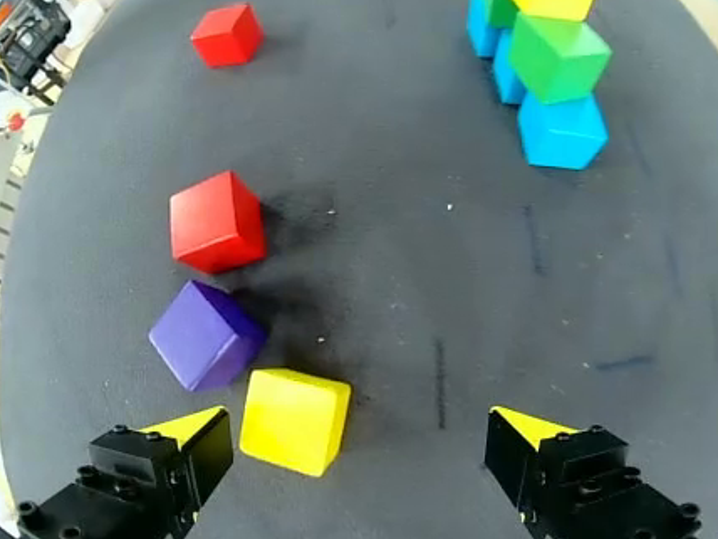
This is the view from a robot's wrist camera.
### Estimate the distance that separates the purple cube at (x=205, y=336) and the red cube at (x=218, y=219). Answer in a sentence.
Measured in 3D, the distance from the purple cube at (x=205, y=336) to the red cube at (x=218, y=219) is 4.4 cm.

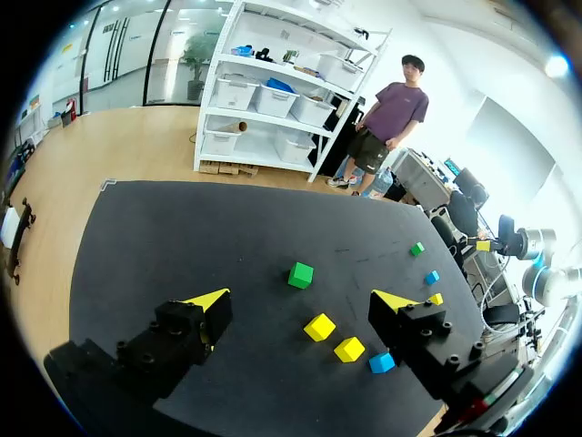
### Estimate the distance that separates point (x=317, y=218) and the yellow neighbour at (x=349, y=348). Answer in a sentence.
Measured in 3D, the distance from point (x=317, y=218) to the yellow neighbour at (x=349, y=348) is 28.8 cm.

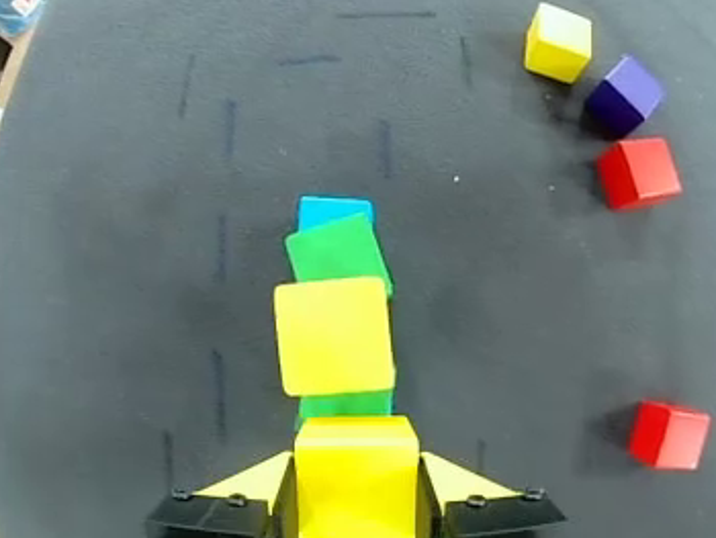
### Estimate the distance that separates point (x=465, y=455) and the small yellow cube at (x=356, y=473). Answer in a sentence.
Measured in 3D, the distance from point (x=465, y=455) to the small yellow cube at (x=356, y=473) is 11.4 cm.

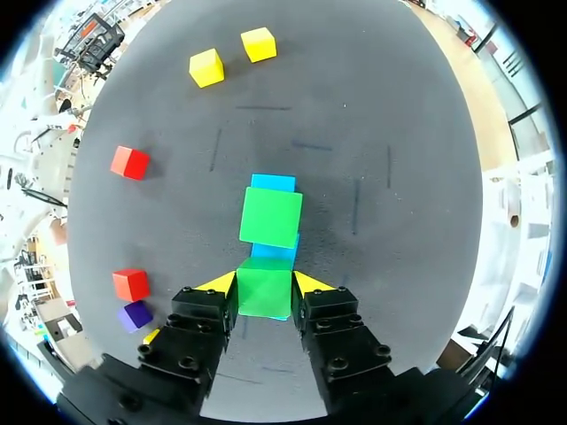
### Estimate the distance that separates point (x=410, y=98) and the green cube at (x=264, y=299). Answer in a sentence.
Measured in 3D, the distance from point (x=410, y=98) to the green cube at (x=264, y=299) is 24.1 cm.

